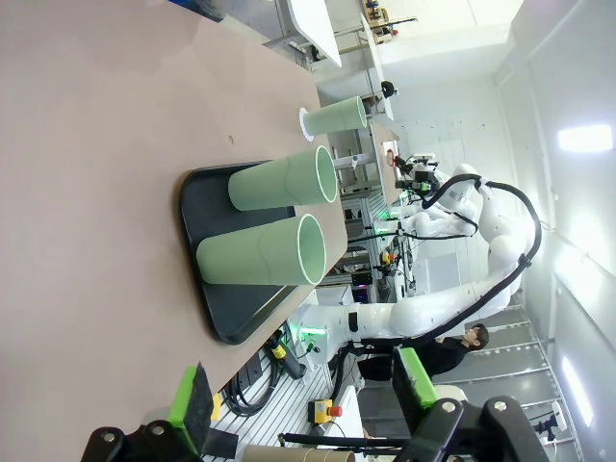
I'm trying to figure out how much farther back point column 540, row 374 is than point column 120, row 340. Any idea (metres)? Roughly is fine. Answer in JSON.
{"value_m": 3.0}
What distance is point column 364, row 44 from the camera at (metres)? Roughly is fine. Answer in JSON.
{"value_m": 3.4}
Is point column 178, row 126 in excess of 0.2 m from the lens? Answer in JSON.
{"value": true}
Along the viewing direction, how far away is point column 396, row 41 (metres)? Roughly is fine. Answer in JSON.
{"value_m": 3.6}
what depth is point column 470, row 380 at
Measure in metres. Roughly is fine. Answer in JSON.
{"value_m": 3.5}
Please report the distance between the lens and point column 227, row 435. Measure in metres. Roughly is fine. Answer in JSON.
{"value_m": 0.6}
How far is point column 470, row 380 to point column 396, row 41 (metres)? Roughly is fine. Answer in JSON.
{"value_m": 4.0}
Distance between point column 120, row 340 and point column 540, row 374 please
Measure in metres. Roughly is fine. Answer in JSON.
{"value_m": 4.5}
